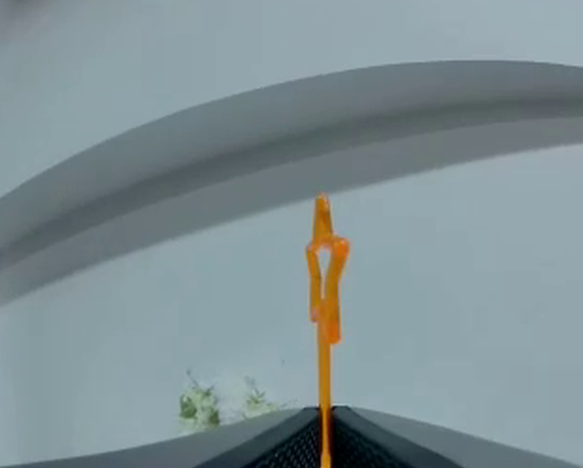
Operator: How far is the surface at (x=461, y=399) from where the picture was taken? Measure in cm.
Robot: Its depth is about 41.6 cm.
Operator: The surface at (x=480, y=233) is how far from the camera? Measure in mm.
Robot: 524 mm from the camera.
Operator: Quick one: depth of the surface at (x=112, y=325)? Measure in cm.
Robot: 52.0 cm from the camera.
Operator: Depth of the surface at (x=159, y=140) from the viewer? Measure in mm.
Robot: Its depth is about 519 mm.
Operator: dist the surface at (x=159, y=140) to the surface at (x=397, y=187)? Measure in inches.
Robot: I'd say 18.8 in.
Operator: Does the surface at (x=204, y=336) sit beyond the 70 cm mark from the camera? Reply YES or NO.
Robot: NO
